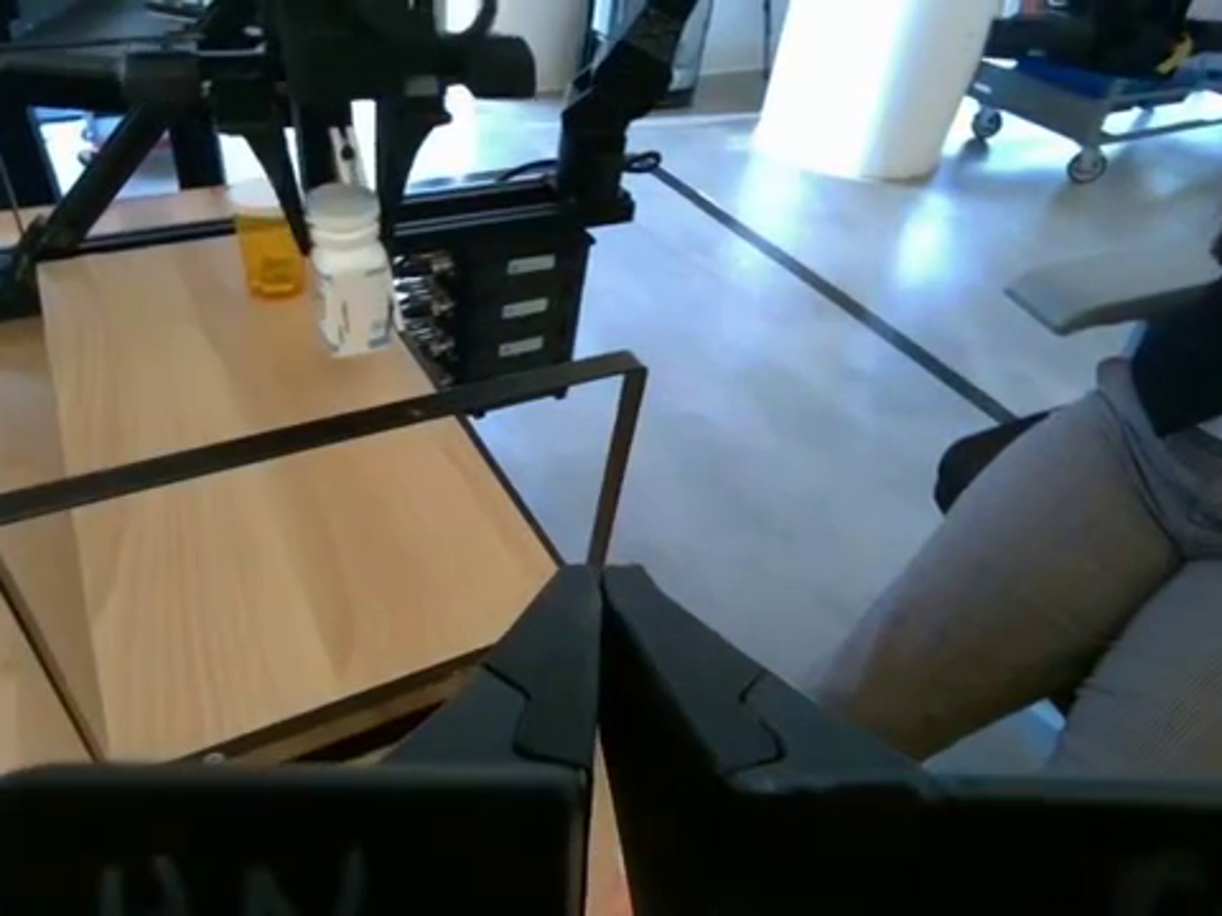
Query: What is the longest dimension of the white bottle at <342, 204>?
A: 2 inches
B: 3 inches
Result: B
